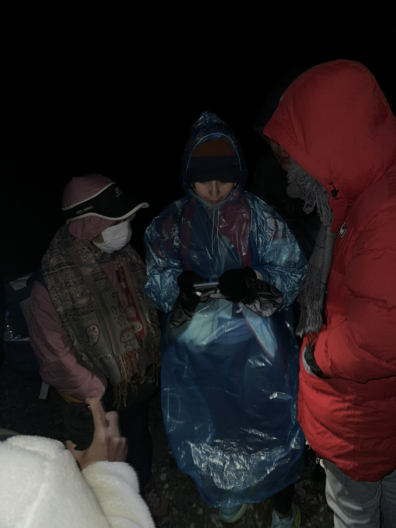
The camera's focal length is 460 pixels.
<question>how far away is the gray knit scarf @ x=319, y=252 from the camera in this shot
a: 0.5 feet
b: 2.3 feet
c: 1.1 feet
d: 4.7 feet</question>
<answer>d</answer>
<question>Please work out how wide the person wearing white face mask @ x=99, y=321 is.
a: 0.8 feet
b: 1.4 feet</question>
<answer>b</answer>
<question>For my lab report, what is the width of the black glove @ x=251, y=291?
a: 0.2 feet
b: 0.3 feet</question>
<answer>b</answer>
